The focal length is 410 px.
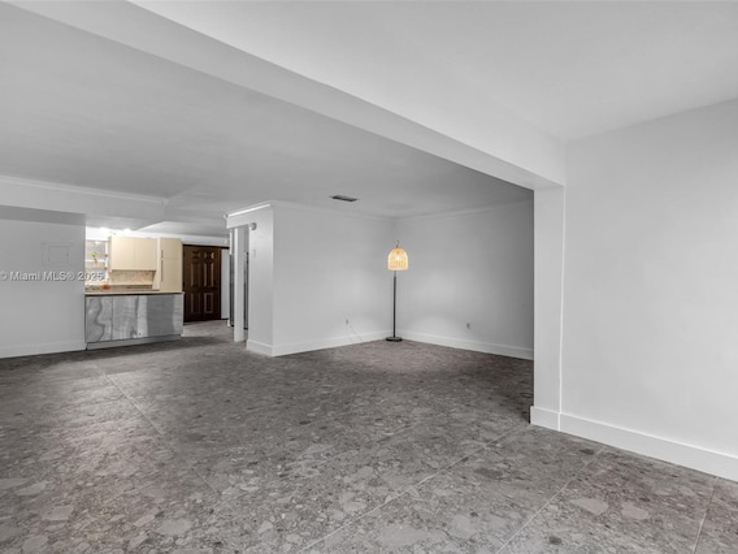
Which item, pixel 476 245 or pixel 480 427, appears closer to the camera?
pixel 480 427

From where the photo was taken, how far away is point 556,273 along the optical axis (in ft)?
11.3

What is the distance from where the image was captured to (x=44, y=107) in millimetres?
2674

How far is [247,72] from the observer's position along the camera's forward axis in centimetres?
155

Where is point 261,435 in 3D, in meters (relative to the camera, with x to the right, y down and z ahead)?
(-0.86, 1.26, 3.21)

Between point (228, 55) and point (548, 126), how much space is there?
2.47 meters

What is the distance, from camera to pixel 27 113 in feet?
9.17

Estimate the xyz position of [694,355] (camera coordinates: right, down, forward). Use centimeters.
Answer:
(217, 52, 281)

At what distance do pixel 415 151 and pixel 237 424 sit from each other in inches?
112

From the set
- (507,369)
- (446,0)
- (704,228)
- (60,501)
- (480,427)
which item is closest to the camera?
(446,0)

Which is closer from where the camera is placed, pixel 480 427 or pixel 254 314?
pixel 480 427

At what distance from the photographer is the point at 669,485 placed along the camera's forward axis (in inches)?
101

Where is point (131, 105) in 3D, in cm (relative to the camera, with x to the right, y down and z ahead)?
(-160, -115, 267)

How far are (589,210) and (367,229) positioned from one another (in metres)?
4.76

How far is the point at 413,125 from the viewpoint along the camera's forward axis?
6.70ft

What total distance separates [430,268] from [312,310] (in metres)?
2.37

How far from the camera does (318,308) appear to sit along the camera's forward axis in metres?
6.89

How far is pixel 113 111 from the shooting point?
9.00 ft

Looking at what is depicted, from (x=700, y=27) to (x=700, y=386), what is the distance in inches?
85.2

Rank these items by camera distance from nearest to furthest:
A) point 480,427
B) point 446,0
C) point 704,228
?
point 446,0 < point 704,228 < point 480,427

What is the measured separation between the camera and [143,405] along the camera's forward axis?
152 inches

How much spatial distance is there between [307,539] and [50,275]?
6.62 metres

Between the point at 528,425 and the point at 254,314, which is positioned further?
the point at 254,314
